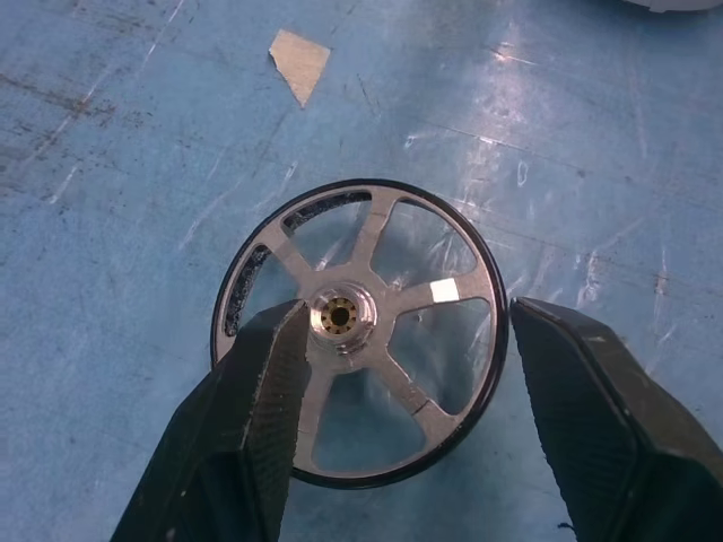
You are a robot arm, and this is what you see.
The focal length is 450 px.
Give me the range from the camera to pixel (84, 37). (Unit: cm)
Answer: 18
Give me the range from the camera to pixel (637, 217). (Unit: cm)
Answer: 15
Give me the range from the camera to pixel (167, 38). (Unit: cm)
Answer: 18
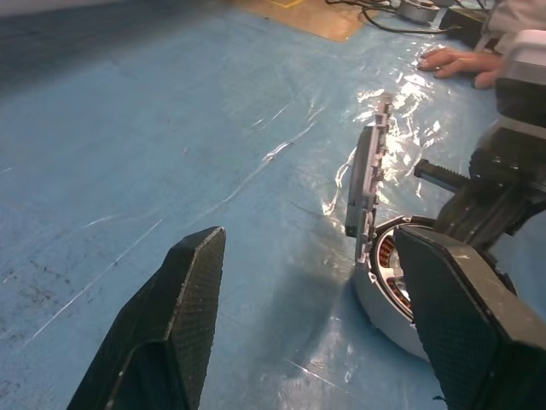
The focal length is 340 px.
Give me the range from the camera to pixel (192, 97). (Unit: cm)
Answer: 36
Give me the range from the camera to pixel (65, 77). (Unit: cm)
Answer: 36
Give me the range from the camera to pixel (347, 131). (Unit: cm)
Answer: 36
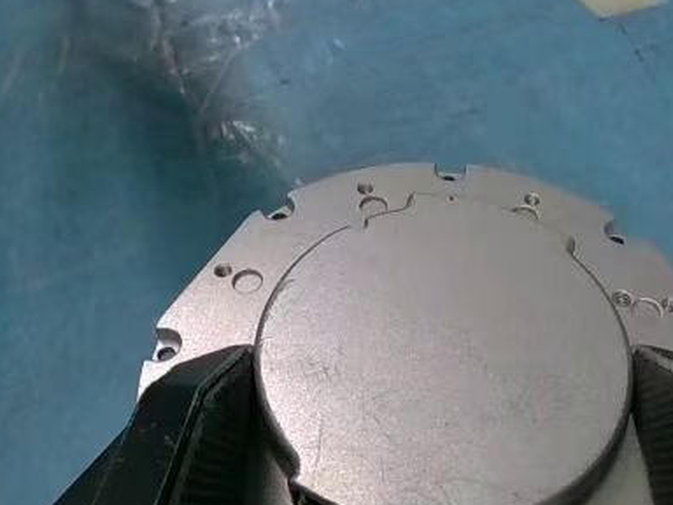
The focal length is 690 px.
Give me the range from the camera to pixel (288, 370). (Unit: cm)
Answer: 10
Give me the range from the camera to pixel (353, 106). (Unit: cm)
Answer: 21
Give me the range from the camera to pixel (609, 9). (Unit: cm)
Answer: 23
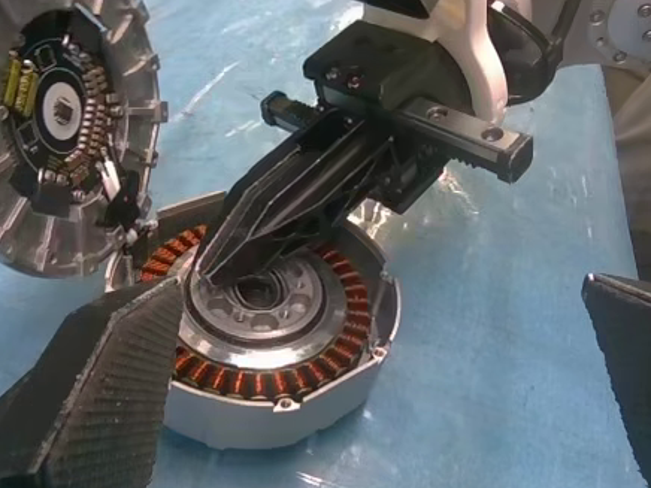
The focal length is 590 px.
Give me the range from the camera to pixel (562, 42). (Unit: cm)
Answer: 22
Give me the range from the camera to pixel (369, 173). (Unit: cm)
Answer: 19
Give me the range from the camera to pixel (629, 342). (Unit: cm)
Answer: 9
